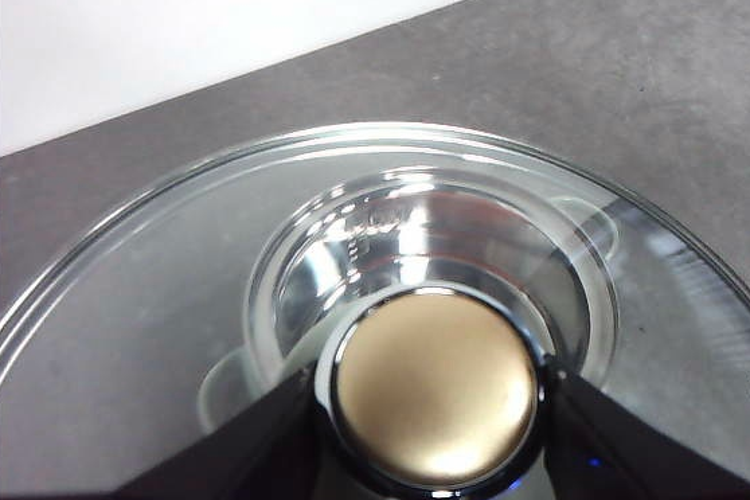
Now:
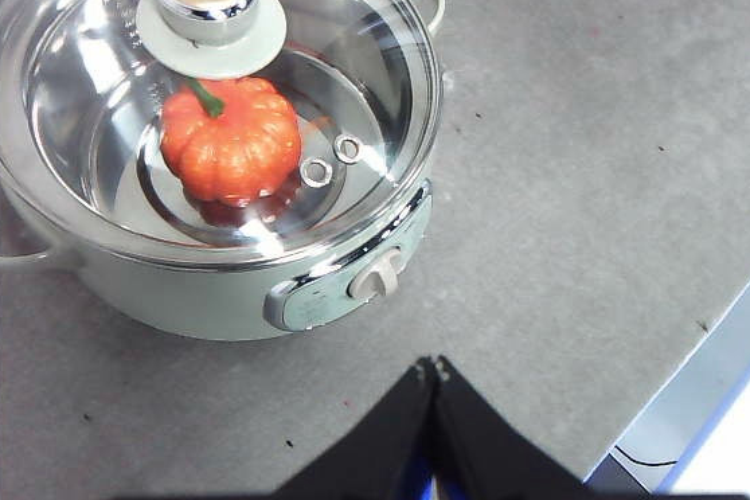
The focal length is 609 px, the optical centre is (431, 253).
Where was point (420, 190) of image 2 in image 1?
hidden
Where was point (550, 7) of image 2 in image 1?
[712, 227]
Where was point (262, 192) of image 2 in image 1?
hidden
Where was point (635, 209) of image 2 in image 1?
out of view
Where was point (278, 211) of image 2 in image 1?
hidden
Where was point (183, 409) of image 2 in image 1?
out of view
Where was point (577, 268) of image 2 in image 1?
out of view
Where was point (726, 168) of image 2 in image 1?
out of view
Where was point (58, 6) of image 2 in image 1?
[307, 231]
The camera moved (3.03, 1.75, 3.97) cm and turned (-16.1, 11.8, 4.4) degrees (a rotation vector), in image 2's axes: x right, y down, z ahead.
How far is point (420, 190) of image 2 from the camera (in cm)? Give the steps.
In image 1: hidden, so can't triangulate
Depth ≈ 34.8 cm
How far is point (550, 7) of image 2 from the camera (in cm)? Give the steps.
In image 1: (712, 227)
Lens distortion: small
With the camera's turn undone = (712, 227) rotated by (16.1, -11.8, -4.4) degrees = (573, 40)
Disparity in y = 40 − 7 = 33 px
Pixels from centre = 40 − 253 = -213 px
Depth = (focal length × move down − pixels from centre × move ahead) ÷ disparity = (609 × 1.75 − (-213) × 3.97) ÷ 33 = (1065.75 − (-845.61)) ÷ 33 = 1911.36 ÷ 33 = 57.9 cm
